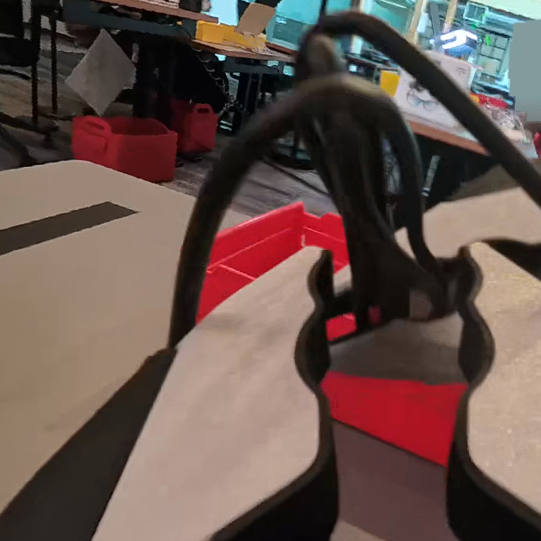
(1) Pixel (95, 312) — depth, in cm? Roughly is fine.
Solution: 54
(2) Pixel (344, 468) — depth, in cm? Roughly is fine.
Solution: 38
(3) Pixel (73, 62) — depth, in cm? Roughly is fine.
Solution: 563
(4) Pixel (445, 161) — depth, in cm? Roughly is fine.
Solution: 200
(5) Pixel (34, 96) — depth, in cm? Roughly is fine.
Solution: 359
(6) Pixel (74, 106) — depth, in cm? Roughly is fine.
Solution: 424
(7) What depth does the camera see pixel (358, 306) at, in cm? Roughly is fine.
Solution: 14
